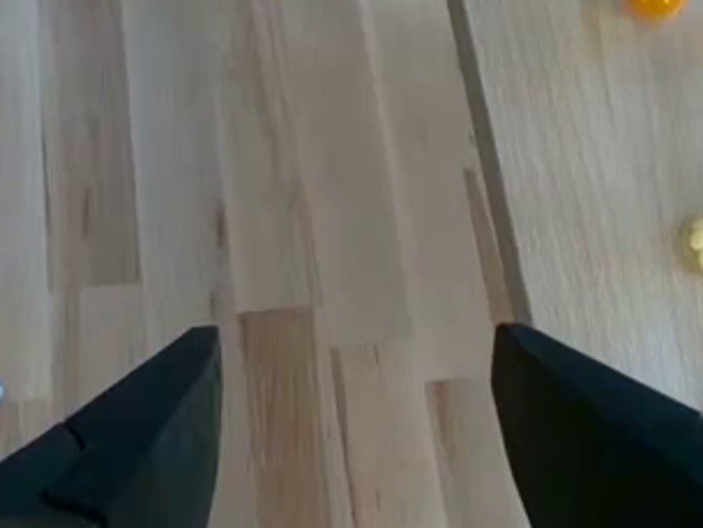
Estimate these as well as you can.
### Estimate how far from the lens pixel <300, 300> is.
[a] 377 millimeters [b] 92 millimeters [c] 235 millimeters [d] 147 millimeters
[a] 377 millimeters

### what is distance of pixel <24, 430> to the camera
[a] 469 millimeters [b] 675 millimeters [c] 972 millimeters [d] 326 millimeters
[d] 326 millimeters

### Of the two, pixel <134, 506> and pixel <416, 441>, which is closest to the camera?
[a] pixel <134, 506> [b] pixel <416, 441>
[a] pixel <134, 506>

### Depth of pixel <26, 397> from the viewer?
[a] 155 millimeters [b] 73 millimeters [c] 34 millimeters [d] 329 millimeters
[d] 329 millimeters

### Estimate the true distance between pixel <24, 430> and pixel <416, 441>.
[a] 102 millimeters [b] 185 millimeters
[b] 185 millimeters

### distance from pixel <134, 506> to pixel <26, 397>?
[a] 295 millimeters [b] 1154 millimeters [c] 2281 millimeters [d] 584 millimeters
[a] 295 millimeters

